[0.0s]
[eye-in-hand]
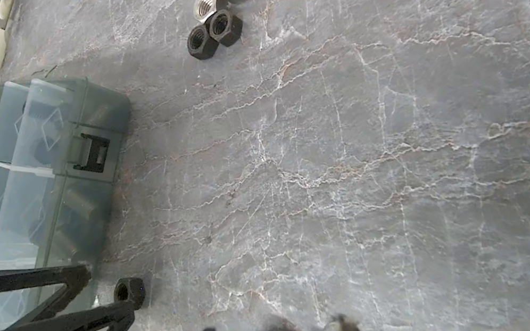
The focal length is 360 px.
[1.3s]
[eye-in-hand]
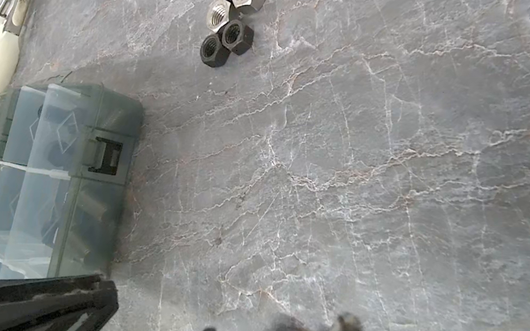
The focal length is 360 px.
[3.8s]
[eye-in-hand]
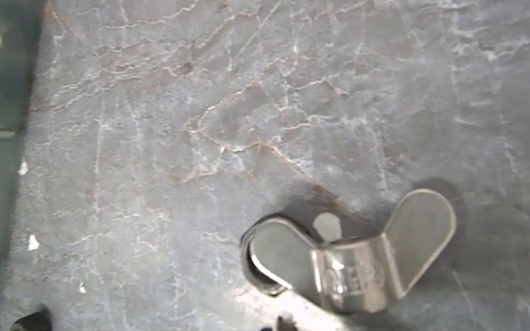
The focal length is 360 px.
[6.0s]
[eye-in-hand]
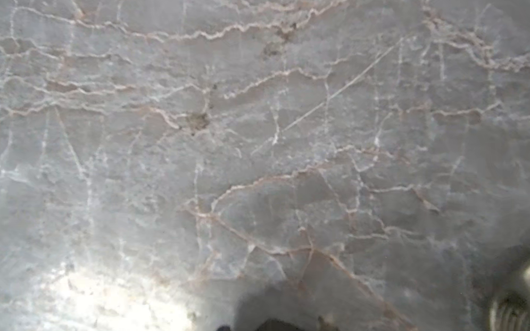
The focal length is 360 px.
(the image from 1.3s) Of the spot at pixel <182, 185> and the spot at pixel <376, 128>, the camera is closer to the spot at pixel <376, 128>.
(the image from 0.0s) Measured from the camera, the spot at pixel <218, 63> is 25.8 cm away.
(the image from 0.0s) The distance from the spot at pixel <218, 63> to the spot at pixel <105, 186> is 13.7 cm.
